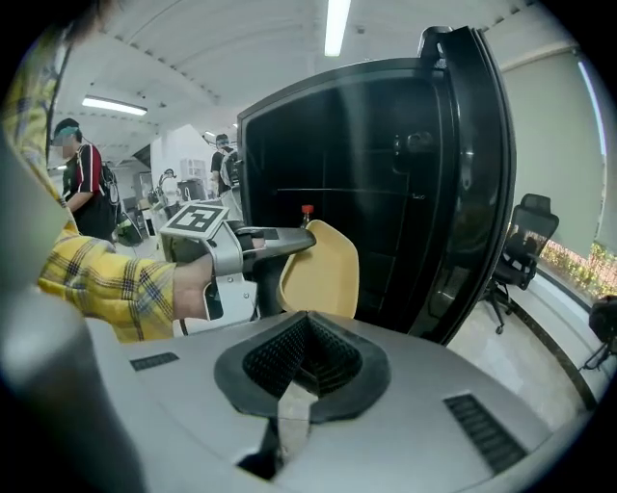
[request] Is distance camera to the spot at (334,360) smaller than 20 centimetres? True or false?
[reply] True
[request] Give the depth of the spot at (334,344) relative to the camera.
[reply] 7.4 centimetres
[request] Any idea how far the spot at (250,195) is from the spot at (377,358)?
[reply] 31.7 centimetres
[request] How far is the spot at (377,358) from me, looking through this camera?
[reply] 5.1 centimetres
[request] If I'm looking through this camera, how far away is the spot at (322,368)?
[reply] 8.1 centimetres
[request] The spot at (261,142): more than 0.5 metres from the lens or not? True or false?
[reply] False
